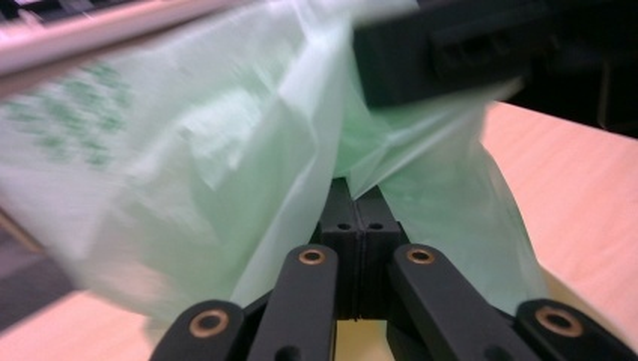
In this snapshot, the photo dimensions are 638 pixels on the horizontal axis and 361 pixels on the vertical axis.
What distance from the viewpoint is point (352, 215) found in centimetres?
8.6

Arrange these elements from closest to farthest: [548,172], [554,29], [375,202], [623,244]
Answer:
[554,29] → [375,202] → [623,244] → [548,172]

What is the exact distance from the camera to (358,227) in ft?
0.262

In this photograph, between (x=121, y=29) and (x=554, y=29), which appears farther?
(x=121, y=29)

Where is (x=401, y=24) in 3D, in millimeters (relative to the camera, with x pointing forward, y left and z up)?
(76, -20, 37)

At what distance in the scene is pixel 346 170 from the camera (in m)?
0.106

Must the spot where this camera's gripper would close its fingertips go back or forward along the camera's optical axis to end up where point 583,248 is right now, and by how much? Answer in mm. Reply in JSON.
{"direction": "forward", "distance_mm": 207}

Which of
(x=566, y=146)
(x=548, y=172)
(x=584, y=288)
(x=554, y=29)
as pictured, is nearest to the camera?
(x=554, y=29)

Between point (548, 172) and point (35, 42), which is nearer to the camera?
point (548, 172)

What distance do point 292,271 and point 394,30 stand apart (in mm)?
60

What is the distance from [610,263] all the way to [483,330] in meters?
0.361

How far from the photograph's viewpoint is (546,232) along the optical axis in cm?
34.2

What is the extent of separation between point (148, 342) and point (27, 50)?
122.2 cm

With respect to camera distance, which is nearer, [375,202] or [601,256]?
[375,202]

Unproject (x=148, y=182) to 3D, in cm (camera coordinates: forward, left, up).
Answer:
(11.0, 5.7, -0.1)

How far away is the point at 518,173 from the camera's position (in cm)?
41.7

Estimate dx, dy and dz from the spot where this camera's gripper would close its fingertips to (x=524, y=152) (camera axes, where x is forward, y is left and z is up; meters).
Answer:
(0.336, -0.277, 0.045)

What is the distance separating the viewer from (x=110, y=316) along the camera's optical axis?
343 millimetres

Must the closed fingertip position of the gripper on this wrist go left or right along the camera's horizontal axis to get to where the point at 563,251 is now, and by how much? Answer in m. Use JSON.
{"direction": "right", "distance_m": 0.234}

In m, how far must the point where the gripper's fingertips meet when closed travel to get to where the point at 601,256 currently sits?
0.336

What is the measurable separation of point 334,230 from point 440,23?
5.5 cm

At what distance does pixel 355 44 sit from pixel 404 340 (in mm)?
68

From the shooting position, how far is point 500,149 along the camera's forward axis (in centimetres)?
45.9

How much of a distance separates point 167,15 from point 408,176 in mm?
1413

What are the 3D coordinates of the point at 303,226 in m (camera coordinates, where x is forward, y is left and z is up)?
(0.096, 0.004, -0.013)

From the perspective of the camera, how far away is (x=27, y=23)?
1.273 m

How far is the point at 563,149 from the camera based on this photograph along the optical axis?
44.3 centimetres
